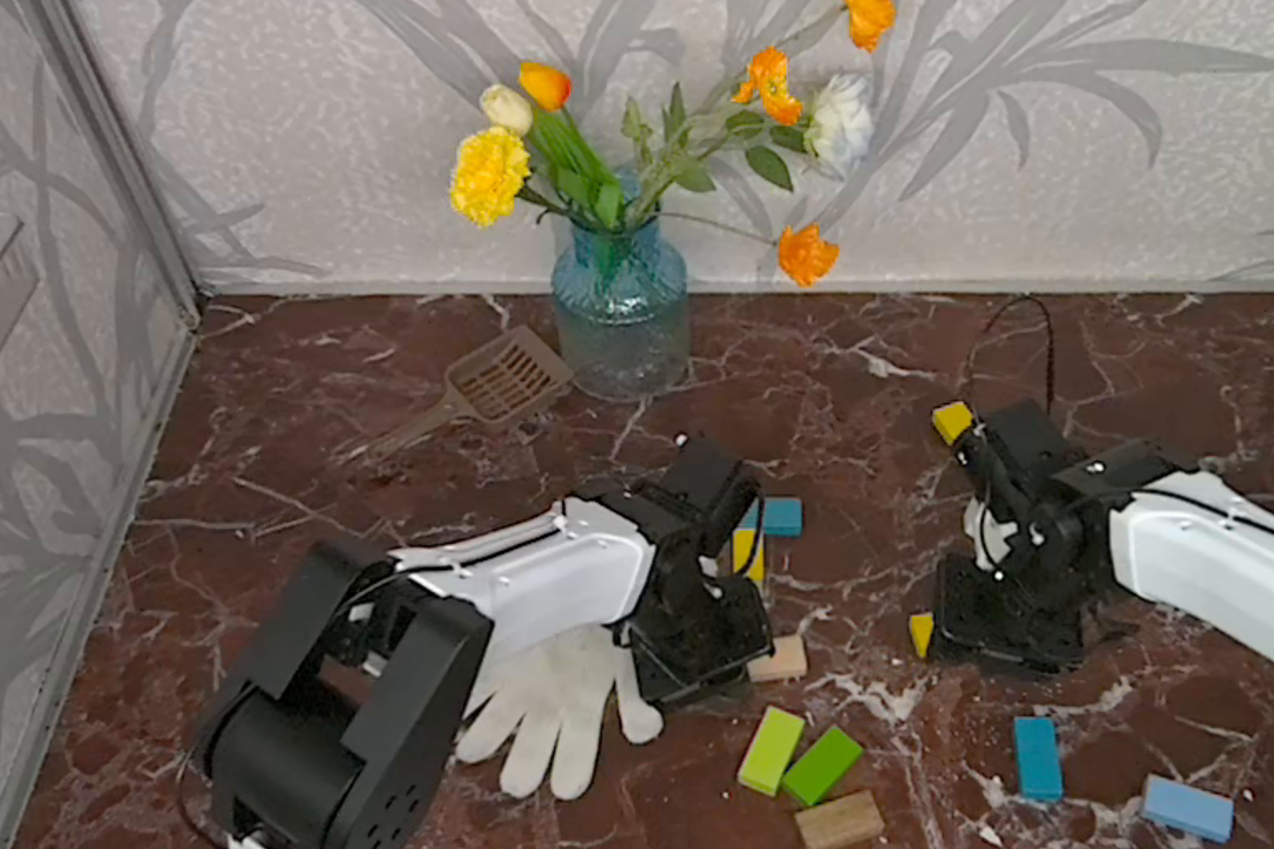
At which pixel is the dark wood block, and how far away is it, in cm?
(850, 819), 88.2 cm
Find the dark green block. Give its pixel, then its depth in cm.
(820, 771), 90.7 cm
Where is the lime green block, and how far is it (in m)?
(777, 735), 0.925 m
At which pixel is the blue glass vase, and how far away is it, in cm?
(626, 342), 106.5 cm
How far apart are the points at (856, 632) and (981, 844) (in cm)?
18.9
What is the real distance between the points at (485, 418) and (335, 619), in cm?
59.1
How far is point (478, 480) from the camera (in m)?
1.09
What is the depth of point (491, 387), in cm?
116.0
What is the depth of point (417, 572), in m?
0.56
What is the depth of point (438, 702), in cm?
51.6
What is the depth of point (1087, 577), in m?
0.69
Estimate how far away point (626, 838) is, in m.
0.89
